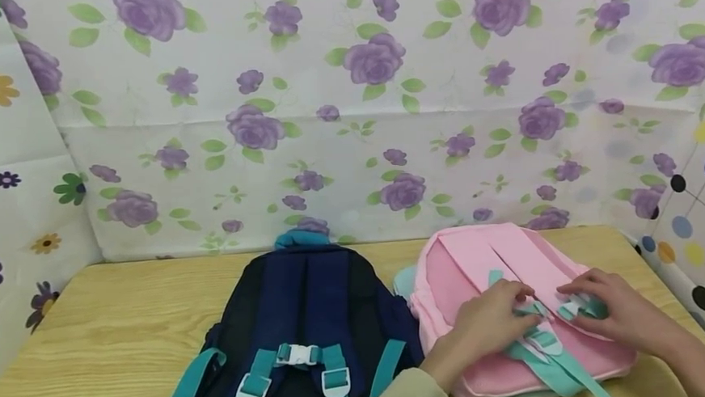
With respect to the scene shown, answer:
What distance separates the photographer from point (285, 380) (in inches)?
20.48

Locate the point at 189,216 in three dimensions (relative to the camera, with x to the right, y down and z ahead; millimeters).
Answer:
(-281, 32, 714)

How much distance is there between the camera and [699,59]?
51.6 centimetres

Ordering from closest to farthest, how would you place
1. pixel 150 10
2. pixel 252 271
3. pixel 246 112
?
1. pixel 150 10
2. pixel 246 112
3. pixel 252 271

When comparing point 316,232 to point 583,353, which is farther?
point 316,232

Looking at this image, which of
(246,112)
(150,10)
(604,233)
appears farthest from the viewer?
(604,233)

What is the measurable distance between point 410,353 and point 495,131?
0.390 m

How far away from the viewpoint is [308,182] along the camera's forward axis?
69.0cm

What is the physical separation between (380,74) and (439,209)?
1.012ft

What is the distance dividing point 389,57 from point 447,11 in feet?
0.339

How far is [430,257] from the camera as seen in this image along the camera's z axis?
66.0cm

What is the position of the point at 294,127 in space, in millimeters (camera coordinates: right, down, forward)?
(-90, -123, 617)

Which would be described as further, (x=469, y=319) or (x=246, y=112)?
(x=246, y=112)

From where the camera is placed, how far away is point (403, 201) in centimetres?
72.3

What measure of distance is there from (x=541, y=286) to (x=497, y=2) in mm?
458

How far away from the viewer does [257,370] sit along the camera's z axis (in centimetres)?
52.7

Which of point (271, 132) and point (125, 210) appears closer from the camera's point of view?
point (271, 132)

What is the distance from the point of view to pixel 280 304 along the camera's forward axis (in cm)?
61.0

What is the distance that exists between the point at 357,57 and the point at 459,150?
240 mm

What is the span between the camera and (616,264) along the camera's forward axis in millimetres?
684

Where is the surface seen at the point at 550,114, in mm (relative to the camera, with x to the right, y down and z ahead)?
(324, -151, 619)

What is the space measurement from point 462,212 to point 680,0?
485mm

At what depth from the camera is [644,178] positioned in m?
0.664
